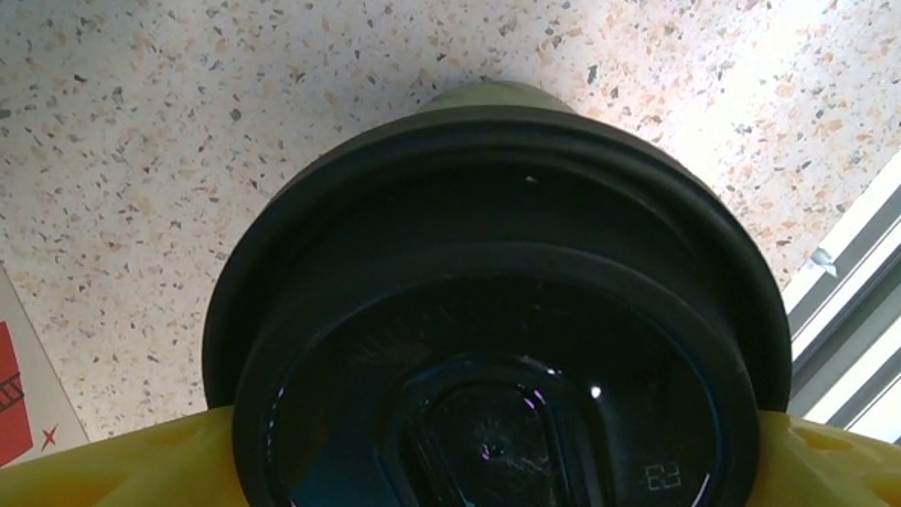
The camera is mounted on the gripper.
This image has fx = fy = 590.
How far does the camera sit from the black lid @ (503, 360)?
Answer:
The depth is 3.1 inches.
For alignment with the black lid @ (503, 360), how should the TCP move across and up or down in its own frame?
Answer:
I'd say 0.0 inches right and 0.8 inches up.
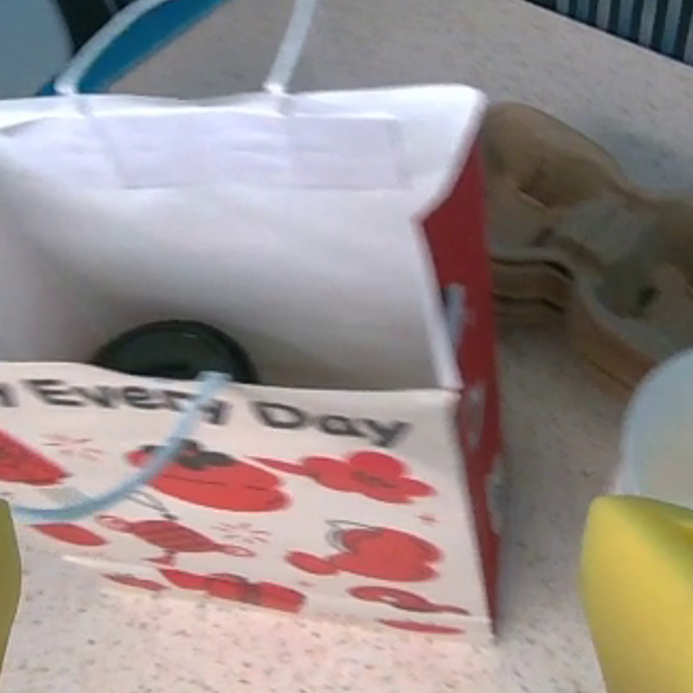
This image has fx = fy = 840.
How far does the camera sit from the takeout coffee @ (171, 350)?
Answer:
The depth is 15.4 inches.
